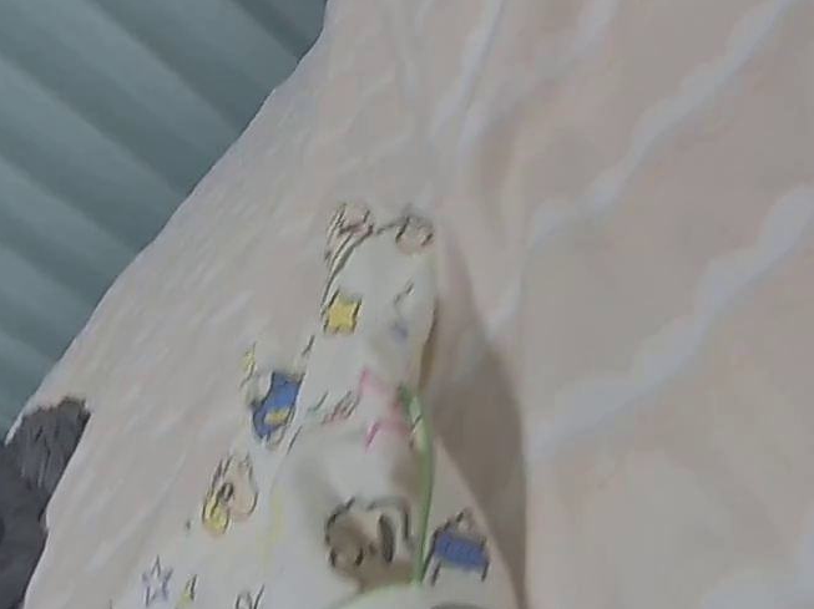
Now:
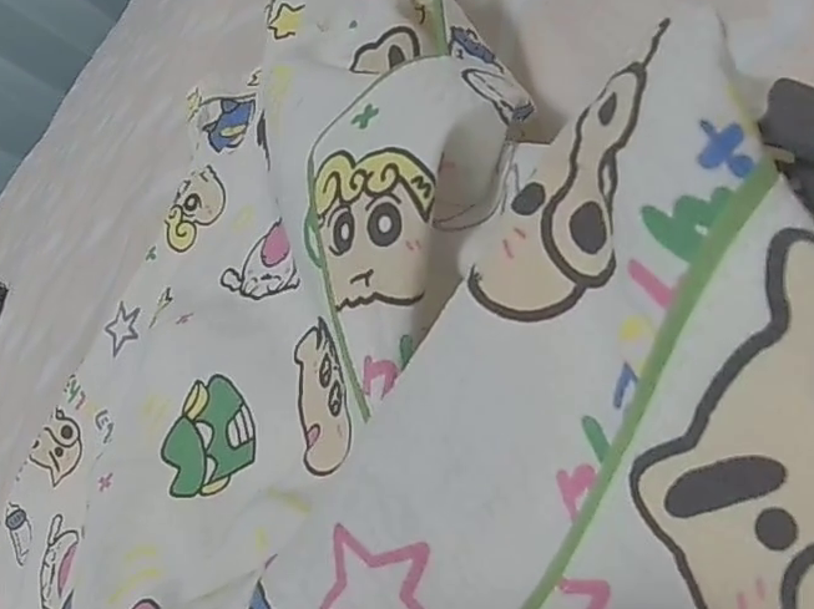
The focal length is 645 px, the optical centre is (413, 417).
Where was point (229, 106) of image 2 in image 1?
[278, 383]
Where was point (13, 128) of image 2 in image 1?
[129, 218]
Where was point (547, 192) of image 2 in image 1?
out of view
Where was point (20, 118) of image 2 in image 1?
[137, 209]
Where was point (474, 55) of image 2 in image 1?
[455, 566]
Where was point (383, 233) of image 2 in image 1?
out of view
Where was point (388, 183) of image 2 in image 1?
out of view
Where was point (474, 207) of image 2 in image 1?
out of view
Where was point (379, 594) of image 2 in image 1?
out of view
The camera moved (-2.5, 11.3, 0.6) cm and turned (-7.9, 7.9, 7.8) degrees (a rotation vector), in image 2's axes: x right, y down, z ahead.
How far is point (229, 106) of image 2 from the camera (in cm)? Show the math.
Same point in image 1: (278, 383)
Lens distortion: too large to triangulate
Estimated depth ≈ 30.5 cm
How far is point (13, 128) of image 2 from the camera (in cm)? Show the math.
Same point in image 1: (129, 218)
Lens distortion: too large to triangulate
Estimated depth ≈ 128.0 cm
